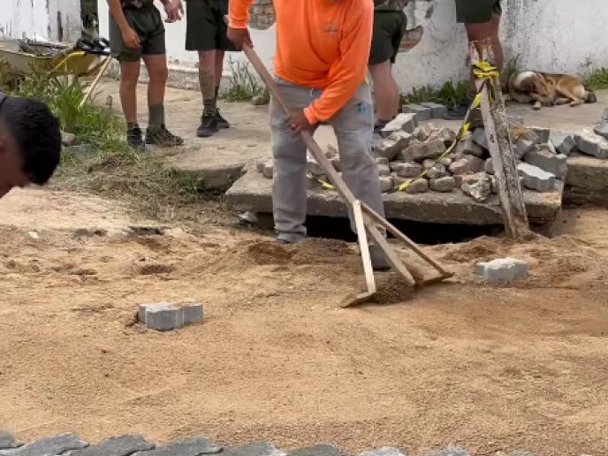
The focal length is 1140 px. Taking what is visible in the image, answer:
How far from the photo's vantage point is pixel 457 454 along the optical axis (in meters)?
3.37

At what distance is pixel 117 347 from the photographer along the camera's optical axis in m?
4.21

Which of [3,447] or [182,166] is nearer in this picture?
[3,447]

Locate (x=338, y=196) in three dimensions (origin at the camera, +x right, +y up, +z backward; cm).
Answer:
(19, 18, -634)

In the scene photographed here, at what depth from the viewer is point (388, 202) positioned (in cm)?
641

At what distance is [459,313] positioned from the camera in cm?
484

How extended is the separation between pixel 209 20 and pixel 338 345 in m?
4.39

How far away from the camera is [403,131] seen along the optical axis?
22.7 feet

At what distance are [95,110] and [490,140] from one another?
3170 mm

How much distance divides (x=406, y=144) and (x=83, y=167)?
205 cm

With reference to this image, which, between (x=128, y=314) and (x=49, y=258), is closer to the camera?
(x=128, y=314)

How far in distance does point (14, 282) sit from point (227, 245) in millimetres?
1249

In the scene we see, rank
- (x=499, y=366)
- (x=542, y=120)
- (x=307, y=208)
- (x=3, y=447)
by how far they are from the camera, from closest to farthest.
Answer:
(x=3, y=447) → (x=499, y=366) → (x=307, y=208) → (x=542, y=120)

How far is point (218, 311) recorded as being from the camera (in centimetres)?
472

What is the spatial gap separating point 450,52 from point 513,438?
648cm

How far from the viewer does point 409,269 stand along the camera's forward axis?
5.36m

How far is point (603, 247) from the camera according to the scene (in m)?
6.18

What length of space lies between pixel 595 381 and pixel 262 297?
5.16 ft

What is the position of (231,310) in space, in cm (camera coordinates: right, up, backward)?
(-30, -34, -474)

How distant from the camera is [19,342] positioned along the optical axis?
4.25m

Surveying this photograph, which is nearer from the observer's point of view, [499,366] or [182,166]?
[499,366]

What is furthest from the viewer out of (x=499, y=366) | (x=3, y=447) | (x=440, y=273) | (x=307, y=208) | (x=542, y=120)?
(x=542, y=120)

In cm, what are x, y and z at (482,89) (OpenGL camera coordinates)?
(96, 74, -608)
